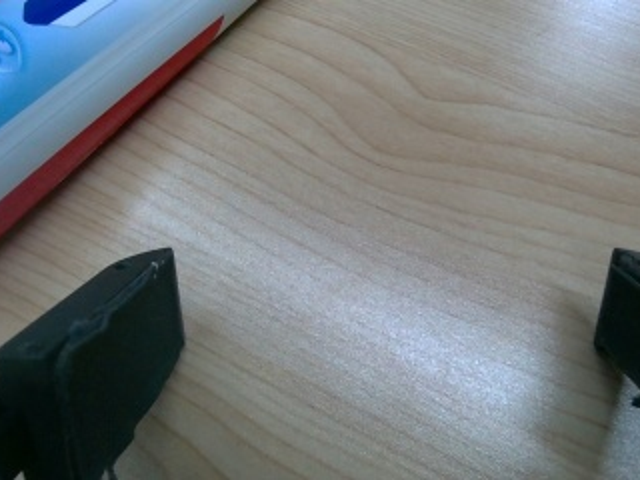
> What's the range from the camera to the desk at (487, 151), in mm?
119mm
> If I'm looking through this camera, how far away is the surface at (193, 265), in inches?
4.3in
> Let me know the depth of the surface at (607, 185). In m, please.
0.111m
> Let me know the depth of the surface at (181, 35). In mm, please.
125mm
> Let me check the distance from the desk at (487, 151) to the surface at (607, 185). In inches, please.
1.3in
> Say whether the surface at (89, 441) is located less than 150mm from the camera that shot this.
Yes
